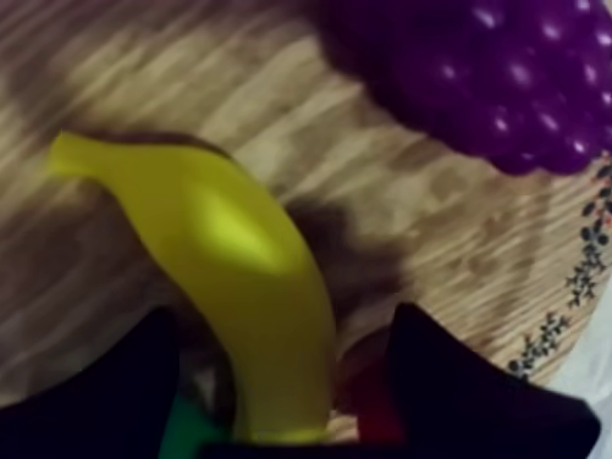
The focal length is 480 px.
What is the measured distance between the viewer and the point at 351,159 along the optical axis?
148mm

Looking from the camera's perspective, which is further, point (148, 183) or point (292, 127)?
point (292, 127)

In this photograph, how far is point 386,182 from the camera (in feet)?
0.506

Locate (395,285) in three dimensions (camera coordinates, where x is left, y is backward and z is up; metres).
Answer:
(-0.033, -0.170, -0.020)

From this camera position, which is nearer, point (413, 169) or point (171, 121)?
point (171, 121)

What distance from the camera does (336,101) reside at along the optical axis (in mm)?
140

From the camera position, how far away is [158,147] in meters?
0.118

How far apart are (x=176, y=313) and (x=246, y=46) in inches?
3.48

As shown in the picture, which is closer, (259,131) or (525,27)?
(525,27)

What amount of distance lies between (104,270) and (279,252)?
0.207 feet

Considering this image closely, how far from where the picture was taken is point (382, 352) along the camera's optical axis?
0.579ft

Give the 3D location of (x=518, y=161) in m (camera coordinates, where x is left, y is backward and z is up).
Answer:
(-0.058, -0.118, 0.018)

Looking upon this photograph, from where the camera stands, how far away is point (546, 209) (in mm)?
171

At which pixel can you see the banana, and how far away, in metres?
(220,244), 0.113 metres

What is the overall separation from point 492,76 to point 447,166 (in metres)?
0.062

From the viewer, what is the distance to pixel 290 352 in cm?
12.4

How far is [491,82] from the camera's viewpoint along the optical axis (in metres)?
0.098
